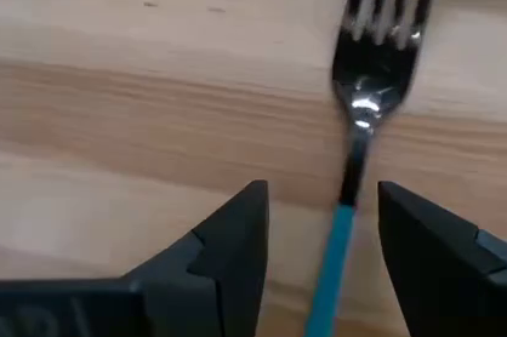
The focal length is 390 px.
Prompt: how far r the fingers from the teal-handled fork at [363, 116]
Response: 2.7 cm

